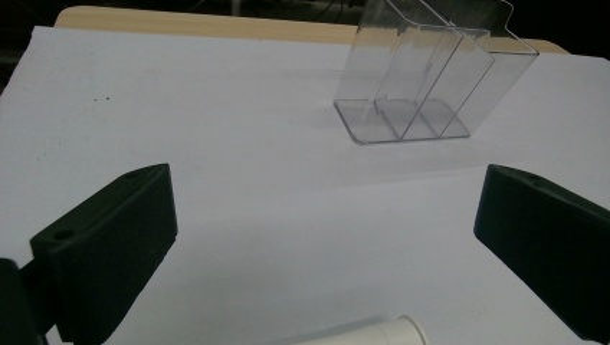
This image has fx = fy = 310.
camera-to-surface at (184, 141) distance - 226 mm
the surface at (65, 125) camera distance - 215 mm
the surface at (192, 282) distance from viewpoint - 164 mm
further back: the surface at (46, 30) or the surface at (384, 20) - The surface at (46, 30)
the surface at (443, 173) distance from lens - 259 mm
the surface at (111, 39) depth estimate - 291 mm
measured distance the surface at (384, 20) to the surface at (111, 39) - 250 mm
